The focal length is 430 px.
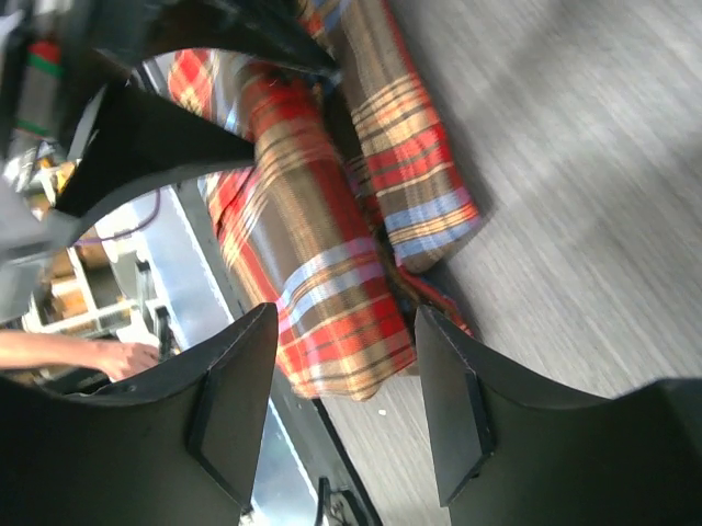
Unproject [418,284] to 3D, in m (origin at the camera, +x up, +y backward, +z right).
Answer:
(-0.011, -0.216, 0.033)

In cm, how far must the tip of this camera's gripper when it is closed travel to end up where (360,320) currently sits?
6.4

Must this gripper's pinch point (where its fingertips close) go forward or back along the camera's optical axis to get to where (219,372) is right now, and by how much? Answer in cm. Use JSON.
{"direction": "back", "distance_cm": 6.3}

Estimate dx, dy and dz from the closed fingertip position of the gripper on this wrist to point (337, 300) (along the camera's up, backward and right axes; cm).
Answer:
(-0.1, -6.4, -0.5)

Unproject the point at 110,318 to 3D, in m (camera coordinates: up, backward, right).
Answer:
(-0.462, -3.525, -2.005)

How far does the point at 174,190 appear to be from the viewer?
59.3cm

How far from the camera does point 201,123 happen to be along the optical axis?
0.224m

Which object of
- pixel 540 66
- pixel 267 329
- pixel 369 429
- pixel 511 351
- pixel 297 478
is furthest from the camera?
pixel 297 478

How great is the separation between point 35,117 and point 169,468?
118 millimetres

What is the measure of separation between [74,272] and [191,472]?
13.612 ft

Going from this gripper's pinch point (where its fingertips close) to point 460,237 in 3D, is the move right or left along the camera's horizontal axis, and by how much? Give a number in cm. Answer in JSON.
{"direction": "right", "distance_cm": 5.1}

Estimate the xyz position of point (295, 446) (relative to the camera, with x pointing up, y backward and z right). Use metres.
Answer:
(-0.215, -0.500, -0.067)

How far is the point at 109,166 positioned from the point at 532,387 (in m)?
0.179

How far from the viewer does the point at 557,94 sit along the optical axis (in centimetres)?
15.2

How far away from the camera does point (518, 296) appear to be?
0.191 metres

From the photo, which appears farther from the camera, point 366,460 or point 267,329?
point 366,460

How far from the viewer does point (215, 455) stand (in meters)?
0.084

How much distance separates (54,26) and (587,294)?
0.636ft

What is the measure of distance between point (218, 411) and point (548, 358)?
153 mm

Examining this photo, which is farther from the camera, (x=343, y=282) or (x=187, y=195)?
(x=187, y=195)

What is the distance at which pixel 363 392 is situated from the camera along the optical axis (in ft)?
0.696

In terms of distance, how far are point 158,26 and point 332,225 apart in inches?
4.46

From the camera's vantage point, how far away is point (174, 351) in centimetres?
103.6

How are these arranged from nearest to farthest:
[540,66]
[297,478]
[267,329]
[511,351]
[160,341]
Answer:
1. [267,329]
2. [540,66]
3. [511,351]
4. [297,478]
5. [160,341]

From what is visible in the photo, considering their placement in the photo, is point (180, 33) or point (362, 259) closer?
point (180, 33)

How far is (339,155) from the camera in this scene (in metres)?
0.230

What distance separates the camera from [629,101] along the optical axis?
0.135m
